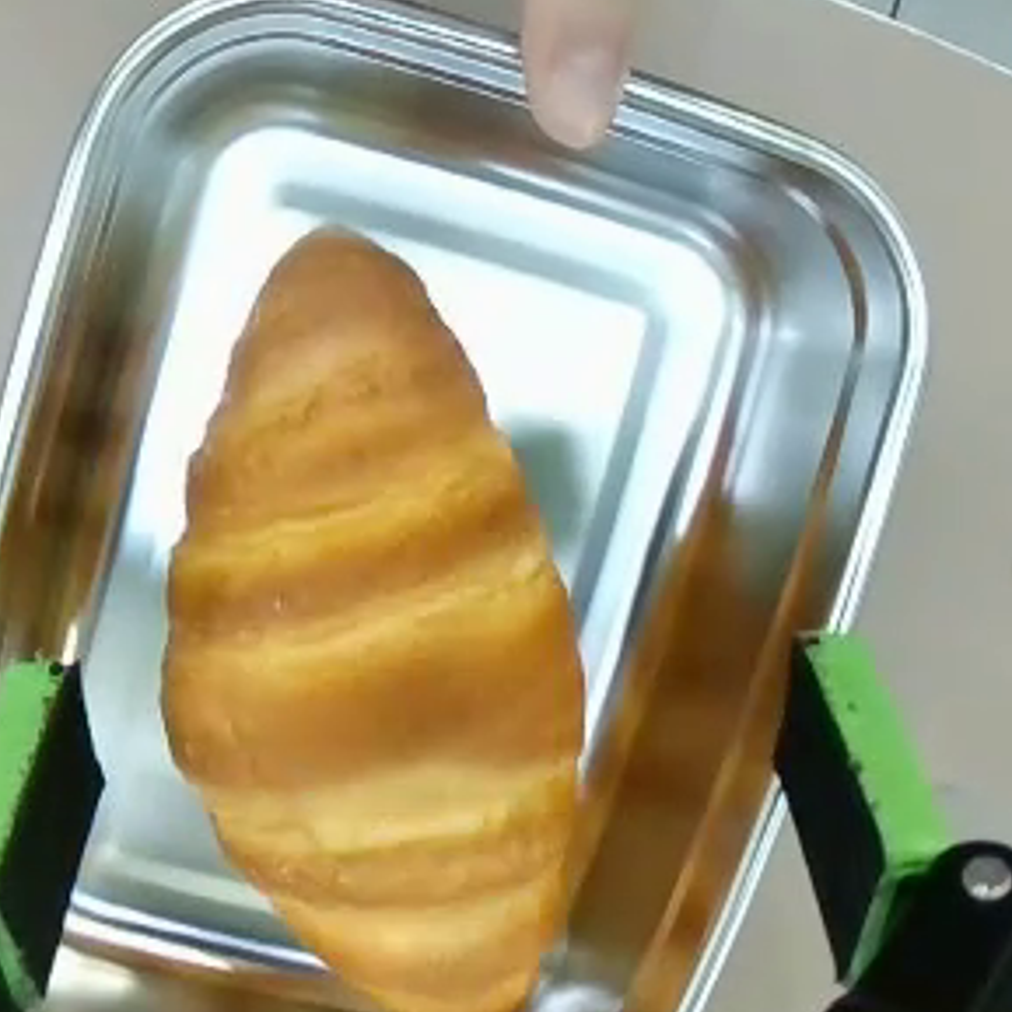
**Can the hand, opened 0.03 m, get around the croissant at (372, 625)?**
no

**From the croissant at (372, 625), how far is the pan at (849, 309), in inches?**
3.5 in

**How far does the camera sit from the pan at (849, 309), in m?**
0.191 m

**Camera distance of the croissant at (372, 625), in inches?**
7.3 in

